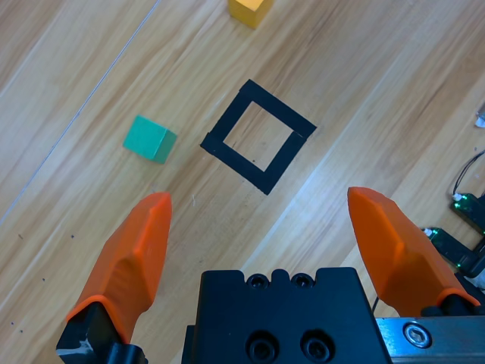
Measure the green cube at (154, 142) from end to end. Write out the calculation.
Real size ≈ 5.0 cm
Endpoints: (129, 130), (169, 150)
Size in the image = √((169 − 129)² + (150 − 130)²) = 45 px
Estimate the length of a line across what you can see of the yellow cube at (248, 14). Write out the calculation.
Real size ≈ 4.4 cm
Endpoints: (230, 14), (266, 14)
Size in the image = 266 − 230 = 36 px
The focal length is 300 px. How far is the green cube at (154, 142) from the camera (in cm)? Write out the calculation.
Depth = focal length × real size / size in the image = 300 × 5.0 / 45 = 33.3 cm
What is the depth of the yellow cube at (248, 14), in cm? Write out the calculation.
Depth = focal length × real size / size in the image = 300 × 4.4 / 36 = 36.7 cm
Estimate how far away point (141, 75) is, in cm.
37.6
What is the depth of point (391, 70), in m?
0.355
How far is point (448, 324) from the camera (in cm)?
6.8
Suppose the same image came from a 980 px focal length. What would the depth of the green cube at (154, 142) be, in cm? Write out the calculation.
Depth = focal length × real size / size in the image = 980 × 5.0 / 45 = 108.9 cm
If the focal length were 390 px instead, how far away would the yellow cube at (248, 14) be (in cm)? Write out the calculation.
Depth = focal length × real size / size in the image = 390 × 4.4 / 36 = 47.7 cm
